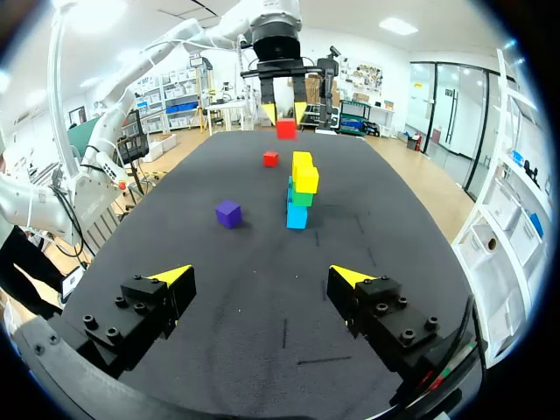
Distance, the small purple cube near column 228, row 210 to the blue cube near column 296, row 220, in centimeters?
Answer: 10.6 centimeters
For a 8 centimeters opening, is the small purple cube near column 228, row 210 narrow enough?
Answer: yes
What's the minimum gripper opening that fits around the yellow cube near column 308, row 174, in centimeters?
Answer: 3.0 centimeters
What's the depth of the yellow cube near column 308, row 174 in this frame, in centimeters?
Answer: 25.4 centimeters
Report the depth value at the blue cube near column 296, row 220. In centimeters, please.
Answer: 28.7 centimeters
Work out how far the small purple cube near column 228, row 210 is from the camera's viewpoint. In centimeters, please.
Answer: 28.4 centimeters
